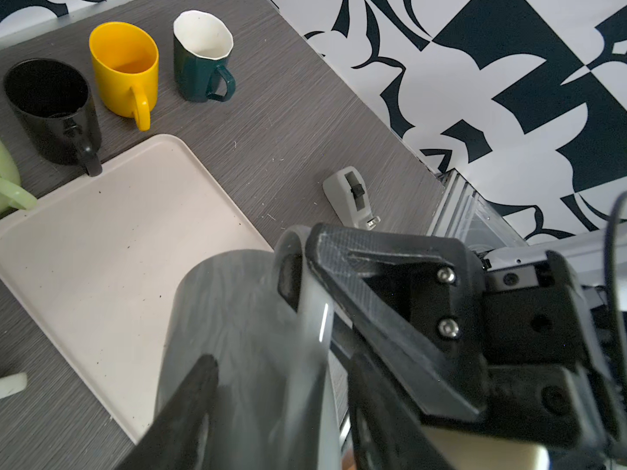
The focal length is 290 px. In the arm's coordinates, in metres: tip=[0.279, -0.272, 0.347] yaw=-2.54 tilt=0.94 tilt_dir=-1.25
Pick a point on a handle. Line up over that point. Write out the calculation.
Handle: at (0, 388)
Where the gripper would land: (278, 374)
Gap right in the image ≈ -0.165 m
Gap up in the image ≈ -0.021 m
Image right, in the arm's axes = (cos(yaw), sin(yaw)) = (cos(-2.54), sin(-2.54)) = (-0.824, -0.566)
Image up, in the arm's axes = (-sin(yaw), cos(yaw)) = (0.566, -0.824)
Move = gap right × image right + gap up × image up = -0.165 × (-0.824, -0.566) + (-0.021) × (0.566, -0.824) = (0.124, 0.111) m
Target = tip + move = (0.279, -0.272) + (0.124, 0.111) = (0.403, -0.161) m
Distance to move = √(0.124² + 0.111²) = 0.166 m
Lined up to begin with (within 0.02 m)? 0.166 ≥ 0.02, so no
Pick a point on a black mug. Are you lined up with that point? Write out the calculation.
Black mug: at (46, 87)
Where the gripper would land: (278, 374)
Gap right in the image ≈ -0.209 m
Gap up in the image ≈ 0.283 m
Image right, in the arm's axes = (cos(yaw), sin(yaw)) = (cos(-2.54), sin(-2.54)) = (-0.824, -0.566)
Image up, in the arm's axes = (-sin(yaw), cos(yaw)) = (0.566, -0.824)
Move = gap right × image right + gap up × image up = -0.209 × (-0.824, -0.566) + 0.283 × (0.566, -0.824) = (0.332, -0.115) m
Target = tip + move = (0.279, -0.272) + (0.332, -0.115) = (0.611, -0.387) m
Distance to move = √(0.332² + (-0.115)²) = 0.351 m
Lined up (within 0.02 m)? 0.351 ≥ 0.02, so no
